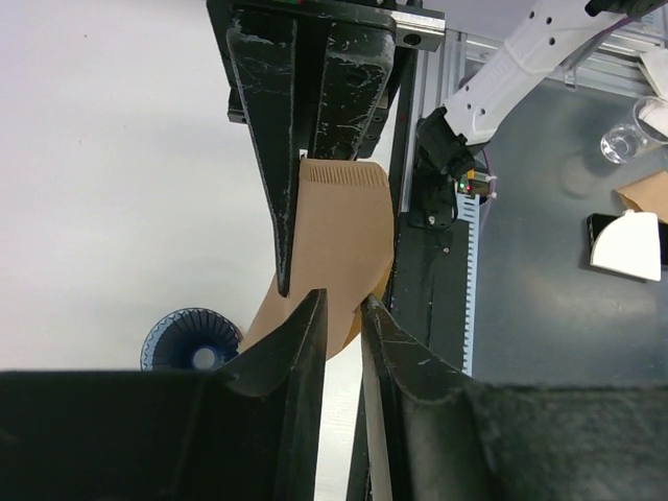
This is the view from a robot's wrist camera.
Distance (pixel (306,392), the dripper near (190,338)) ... 410 mm.
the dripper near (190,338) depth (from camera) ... 455 mm.
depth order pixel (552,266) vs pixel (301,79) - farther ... Pixel (552,266).
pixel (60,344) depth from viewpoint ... 524 mm.
